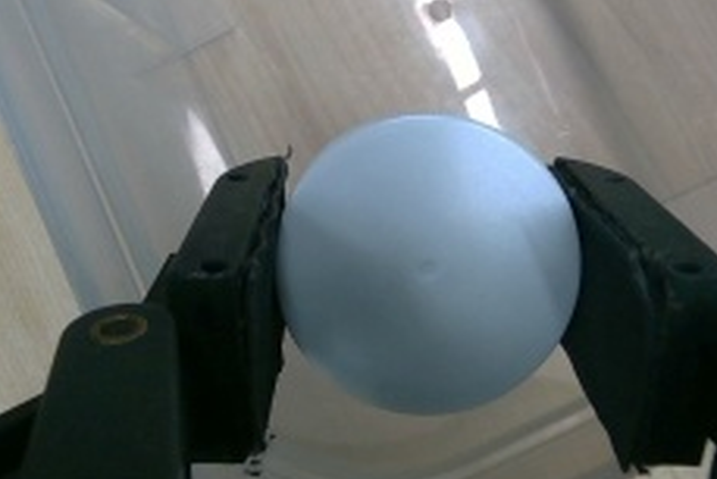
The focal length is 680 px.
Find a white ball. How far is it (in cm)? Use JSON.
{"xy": [430, 248], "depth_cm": 8.3}
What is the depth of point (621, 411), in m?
0.08
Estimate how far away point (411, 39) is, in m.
0.18
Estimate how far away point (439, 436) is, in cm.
18.2
